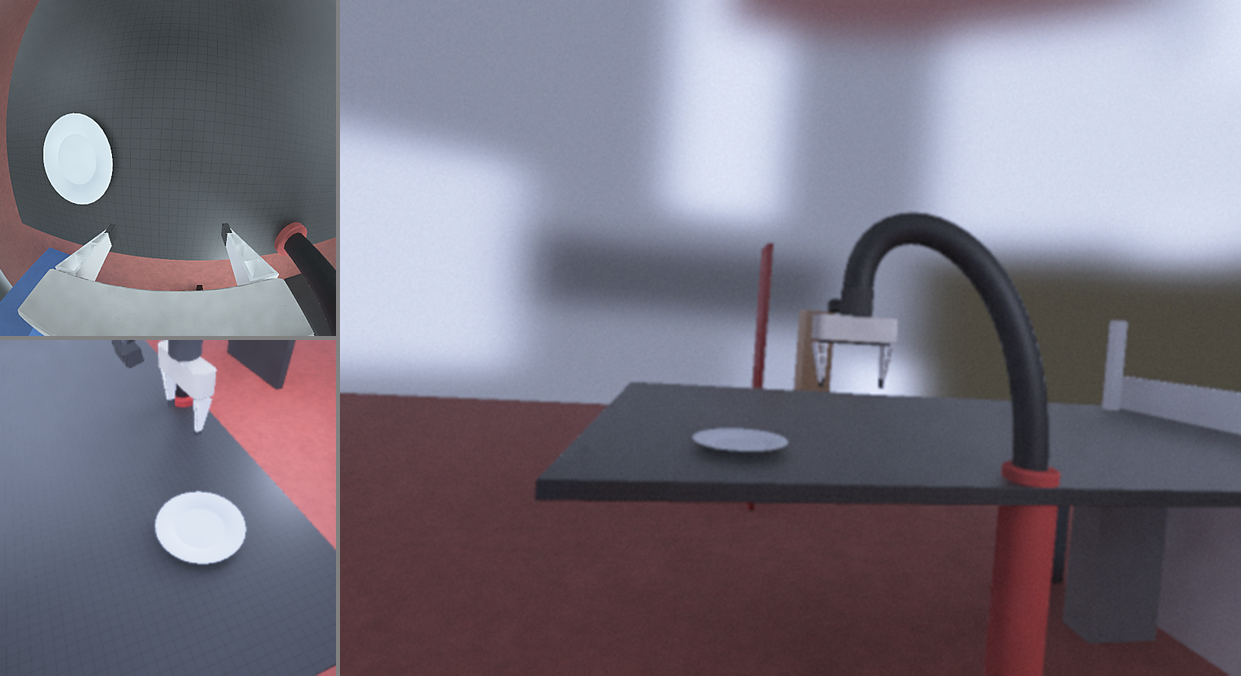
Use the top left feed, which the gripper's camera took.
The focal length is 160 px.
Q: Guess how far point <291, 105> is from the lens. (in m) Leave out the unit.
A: 0.220
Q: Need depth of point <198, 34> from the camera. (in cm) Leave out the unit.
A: 20.9
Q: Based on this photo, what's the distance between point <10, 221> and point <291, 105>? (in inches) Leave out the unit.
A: 107.1
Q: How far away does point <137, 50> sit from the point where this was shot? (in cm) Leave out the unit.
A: 22.4
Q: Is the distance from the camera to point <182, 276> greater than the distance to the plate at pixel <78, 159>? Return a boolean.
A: true
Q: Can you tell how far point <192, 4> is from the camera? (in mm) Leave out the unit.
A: 192
